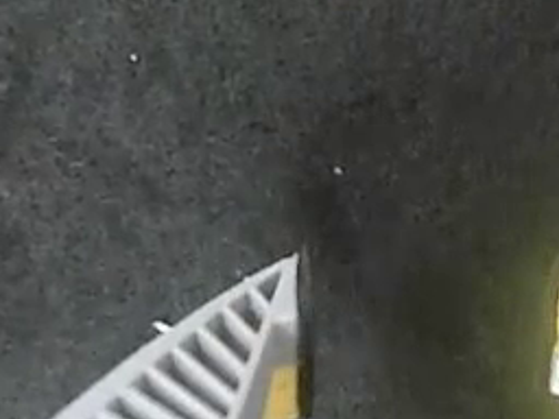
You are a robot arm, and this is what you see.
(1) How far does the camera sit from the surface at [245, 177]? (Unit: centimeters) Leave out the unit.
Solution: 14.0
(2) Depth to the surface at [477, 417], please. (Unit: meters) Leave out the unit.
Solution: 0.141
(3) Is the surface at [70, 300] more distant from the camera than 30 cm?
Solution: No.
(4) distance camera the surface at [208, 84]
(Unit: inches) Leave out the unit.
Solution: 5.5
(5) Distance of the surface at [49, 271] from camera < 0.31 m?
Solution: Yes.
